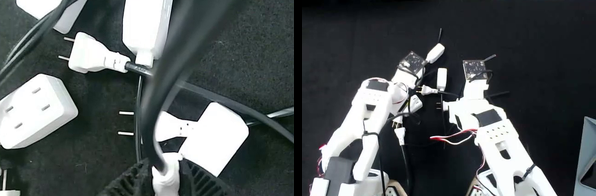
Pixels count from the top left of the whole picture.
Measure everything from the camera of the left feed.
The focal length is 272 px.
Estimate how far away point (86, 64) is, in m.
0.165
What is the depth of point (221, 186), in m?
0.110
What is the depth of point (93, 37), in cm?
18.3
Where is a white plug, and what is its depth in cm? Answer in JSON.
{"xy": [166, 192], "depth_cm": 12.4}
